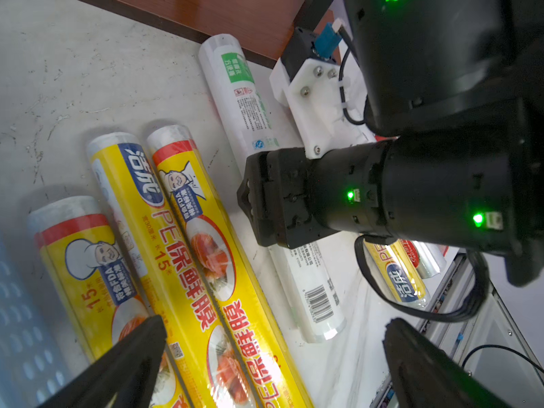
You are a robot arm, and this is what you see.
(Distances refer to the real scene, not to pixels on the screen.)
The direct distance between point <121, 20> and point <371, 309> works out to 42.8 cm.
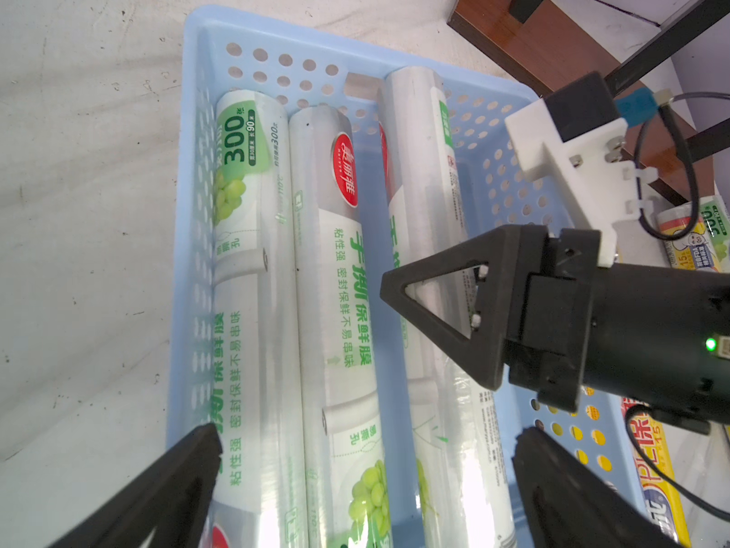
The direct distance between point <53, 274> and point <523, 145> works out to 28.3 cm.
